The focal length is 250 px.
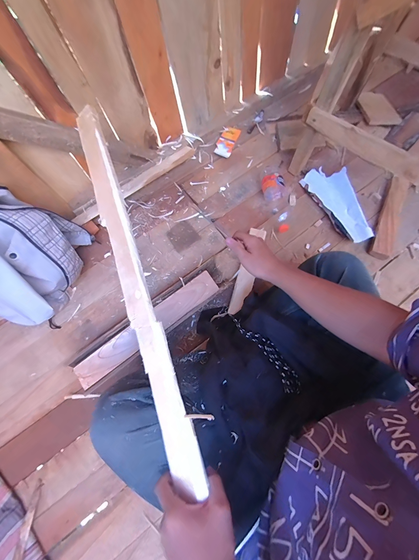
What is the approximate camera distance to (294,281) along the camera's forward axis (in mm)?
466

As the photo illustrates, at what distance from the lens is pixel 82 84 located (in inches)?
22.13

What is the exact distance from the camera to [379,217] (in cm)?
75.7

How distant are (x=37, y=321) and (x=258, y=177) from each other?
2.391 ft

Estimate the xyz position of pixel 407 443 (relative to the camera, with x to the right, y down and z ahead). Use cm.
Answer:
(18.1, 14.9, 23.1)

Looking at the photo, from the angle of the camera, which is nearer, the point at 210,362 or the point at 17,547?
the point at 210,362

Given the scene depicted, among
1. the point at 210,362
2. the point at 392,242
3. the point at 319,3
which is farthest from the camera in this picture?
the point at 319,3

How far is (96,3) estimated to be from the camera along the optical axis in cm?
47.9

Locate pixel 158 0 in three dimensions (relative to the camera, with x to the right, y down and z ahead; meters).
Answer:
(-0.106, -0.585, 0.531)

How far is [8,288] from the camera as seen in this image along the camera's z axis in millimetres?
537

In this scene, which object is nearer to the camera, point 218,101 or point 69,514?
point 69,514

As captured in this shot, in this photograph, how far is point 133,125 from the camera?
694 mm

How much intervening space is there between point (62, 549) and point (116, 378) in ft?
1.078

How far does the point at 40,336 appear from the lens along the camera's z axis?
653mm

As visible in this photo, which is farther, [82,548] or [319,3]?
[319,3]

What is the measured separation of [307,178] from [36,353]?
91.5 centimetres

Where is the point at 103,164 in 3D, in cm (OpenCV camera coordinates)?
(-17.6, -19.1, 42.1)

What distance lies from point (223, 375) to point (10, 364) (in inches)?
22.21

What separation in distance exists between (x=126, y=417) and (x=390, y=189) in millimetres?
893

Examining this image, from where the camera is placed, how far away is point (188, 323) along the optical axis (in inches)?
26.06

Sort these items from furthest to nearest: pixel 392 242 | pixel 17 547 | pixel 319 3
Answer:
pixel 319 3
pixel 392 242
pixel 17 547

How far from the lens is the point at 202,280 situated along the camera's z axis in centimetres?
62.3

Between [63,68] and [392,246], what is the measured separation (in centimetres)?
89.6
